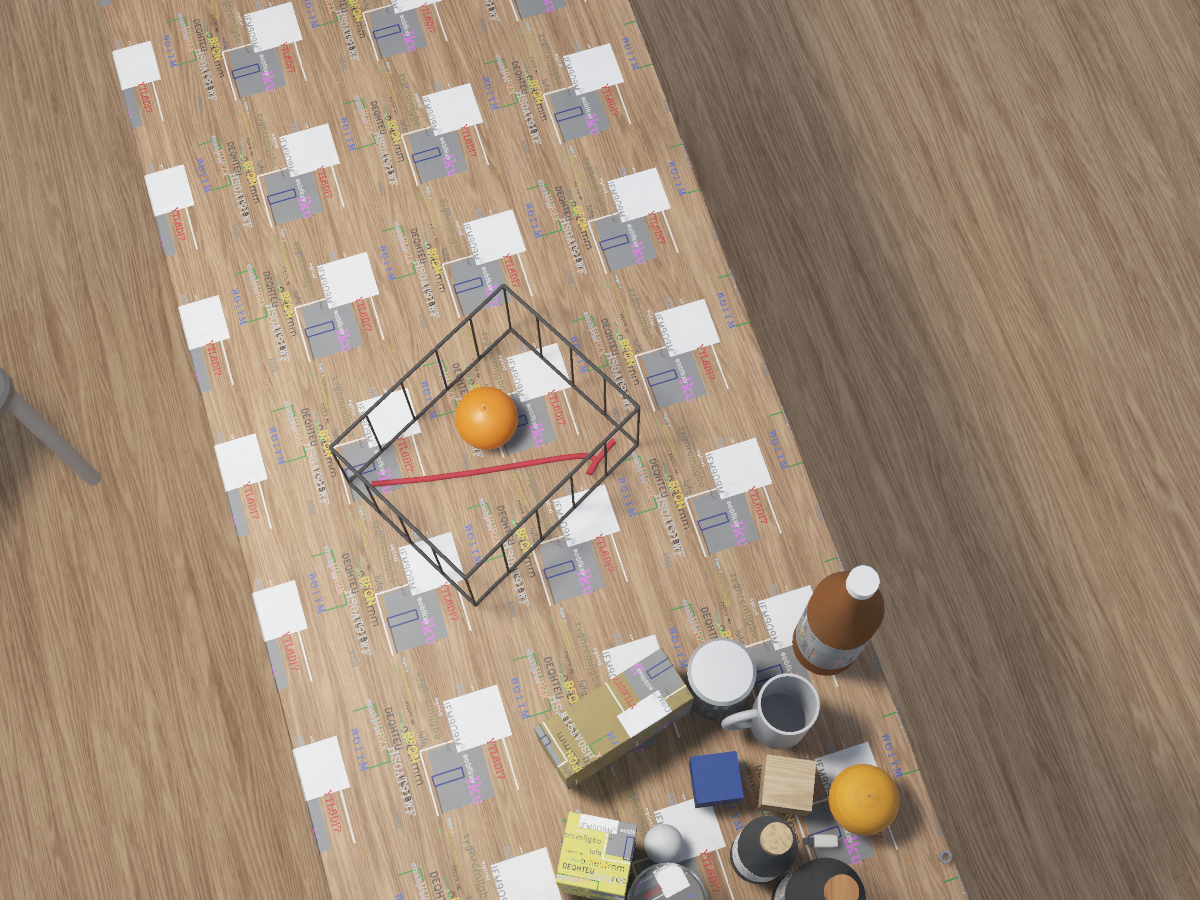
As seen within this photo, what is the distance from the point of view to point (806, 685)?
5.674 feet

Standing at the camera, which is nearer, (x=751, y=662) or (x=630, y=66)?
(x=751, y=662)

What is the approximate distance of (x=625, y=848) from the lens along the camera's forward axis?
1592 mm

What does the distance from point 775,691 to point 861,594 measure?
0.957ft

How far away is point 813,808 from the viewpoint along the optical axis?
1791 millimetres

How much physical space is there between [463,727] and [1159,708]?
4.521ft

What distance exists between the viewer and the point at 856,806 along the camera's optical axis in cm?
172.5

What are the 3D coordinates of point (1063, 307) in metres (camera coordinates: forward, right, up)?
(2.899, 0.829, 0.255)

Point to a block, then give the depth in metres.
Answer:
(787,785), 1.746 metres

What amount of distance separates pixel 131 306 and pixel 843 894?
1.913 metres

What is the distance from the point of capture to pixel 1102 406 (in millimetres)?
2840

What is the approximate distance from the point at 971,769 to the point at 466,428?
1215 millimetres

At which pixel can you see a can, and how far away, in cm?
(720, 678), 172.6 cm

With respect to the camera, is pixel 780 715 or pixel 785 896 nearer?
pixel 785 896

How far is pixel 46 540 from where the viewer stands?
278.2 cm

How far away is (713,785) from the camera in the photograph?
1750 mm

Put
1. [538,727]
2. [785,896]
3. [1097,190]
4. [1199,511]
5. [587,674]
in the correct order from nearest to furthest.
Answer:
1. [785,896]
2. [538,727]
3. [587,674]
4. [1199,511]
5. [1097,190]

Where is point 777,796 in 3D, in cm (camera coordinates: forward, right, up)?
(174.2, 19.1, -37.2)

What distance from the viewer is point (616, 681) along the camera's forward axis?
1737 millimetres
